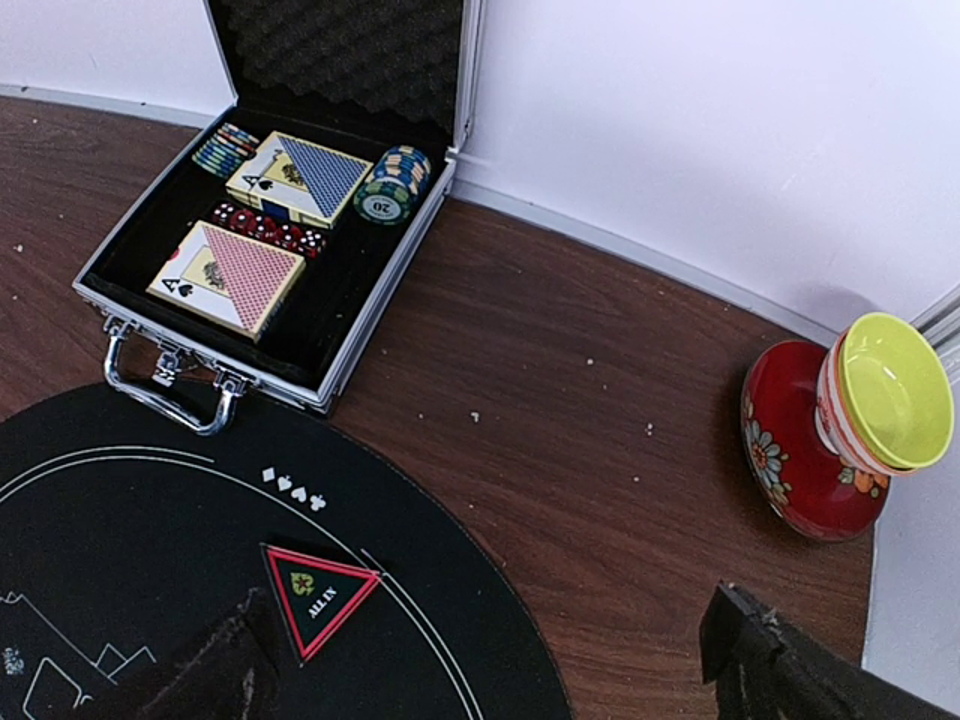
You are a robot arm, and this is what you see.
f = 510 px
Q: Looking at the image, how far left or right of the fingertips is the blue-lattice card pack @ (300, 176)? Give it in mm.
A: 136 mm to the left or so.
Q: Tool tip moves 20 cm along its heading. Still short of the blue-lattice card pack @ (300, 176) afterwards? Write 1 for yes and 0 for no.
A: 1
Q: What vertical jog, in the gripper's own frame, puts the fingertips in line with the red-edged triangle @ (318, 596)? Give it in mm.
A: The up/down offset of the red-edged triangle @ (318, 596) from the tool axis, in gripper coordinates, is 123 mm down.
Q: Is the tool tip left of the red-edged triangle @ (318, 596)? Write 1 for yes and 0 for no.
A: 0
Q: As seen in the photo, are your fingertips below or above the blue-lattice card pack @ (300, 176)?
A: The fingertips appear below the blue-lattice card pack @ (300, 176) in the photo.
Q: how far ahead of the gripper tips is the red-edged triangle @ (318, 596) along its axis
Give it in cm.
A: Approximately 10.4 cm.
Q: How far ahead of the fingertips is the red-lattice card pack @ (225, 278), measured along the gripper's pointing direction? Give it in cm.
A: The red-lattice card pack @ (225, 278) is 22.1 cm ahead.
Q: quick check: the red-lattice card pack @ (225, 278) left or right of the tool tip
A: Confirmed: left.
